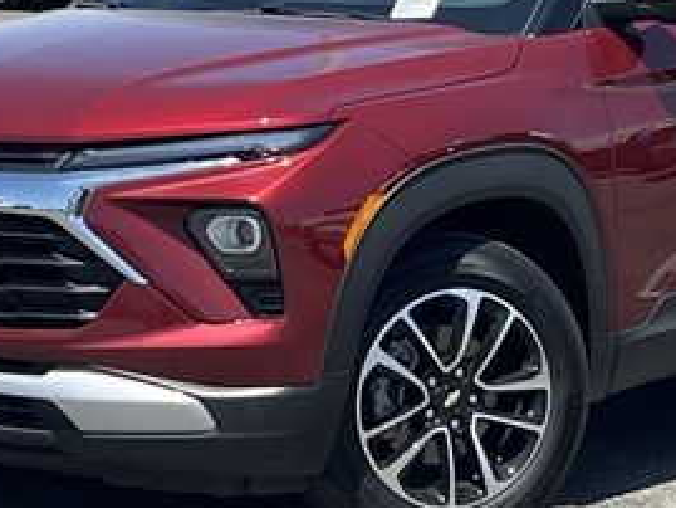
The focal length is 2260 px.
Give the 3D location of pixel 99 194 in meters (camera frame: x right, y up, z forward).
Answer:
(-0.52, 0.13, 4.96)

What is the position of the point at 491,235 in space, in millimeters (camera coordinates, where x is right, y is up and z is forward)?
(384, 47, 5648)

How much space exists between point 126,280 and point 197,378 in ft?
0.87

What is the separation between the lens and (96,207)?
195 inches

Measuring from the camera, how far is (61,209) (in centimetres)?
497

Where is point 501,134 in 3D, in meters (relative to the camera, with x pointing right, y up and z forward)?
(0.39, 0.29, 5.40)

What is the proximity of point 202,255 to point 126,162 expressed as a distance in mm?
264

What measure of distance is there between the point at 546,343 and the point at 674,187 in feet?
2.08

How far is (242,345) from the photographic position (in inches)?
196

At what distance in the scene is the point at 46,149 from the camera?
5033 mm

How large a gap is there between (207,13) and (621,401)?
202cm

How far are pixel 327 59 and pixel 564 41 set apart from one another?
68cm

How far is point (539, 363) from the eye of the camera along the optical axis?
552 centimetres

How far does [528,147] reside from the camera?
5.46 m

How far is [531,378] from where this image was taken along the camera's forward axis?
5.52 meters

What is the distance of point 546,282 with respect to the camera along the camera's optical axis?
5525 millimetres

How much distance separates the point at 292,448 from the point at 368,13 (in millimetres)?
1358
